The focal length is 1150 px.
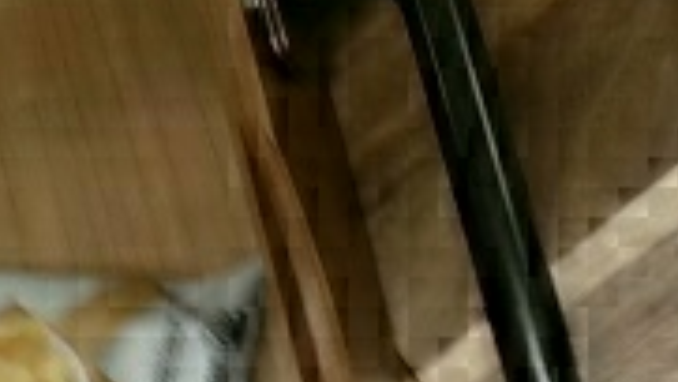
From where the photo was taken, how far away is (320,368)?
32.6 centimetres

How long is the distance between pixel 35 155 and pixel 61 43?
0.04 meters

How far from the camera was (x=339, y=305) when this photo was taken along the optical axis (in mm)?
336

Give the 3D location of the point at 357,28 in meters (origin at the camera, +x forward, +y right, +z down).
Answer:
(0.417, 0.007, -0.059)

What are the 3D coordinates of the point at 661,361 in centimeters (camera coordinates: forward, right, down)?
(38.4, 10.9, 5.8)

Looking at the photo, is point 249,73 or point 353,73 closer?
point 249,73

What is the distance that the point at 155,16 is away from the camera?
41.8cm

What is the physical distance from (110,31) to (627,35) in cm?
18.3

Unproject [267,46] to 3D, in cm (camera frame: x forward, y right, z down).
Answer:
(33.5, -2.0, -4.2)

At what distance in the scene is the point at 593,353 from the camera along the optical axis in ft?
1.28

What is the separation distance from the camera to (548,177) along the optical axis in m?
0.40

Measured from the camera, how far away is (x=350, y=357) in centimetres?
33.3

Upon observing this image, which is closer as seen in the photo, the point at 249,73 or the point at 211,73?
the point at 249,73

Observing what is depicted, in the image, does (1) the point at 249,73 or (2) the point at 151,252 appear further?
(2) the point at 151,252

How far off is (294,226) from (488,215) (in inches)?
2.24

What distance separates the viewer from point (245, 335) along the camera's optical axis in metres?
0.37

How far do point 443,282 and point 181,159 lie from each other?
10.0 cm

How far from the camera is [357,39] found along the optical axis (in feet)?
1.37

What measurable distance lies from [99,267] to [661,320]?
194 mm

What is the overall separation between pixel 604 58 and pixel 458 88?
0.08 m

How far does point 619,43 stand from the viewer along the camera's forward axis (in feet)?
1.30
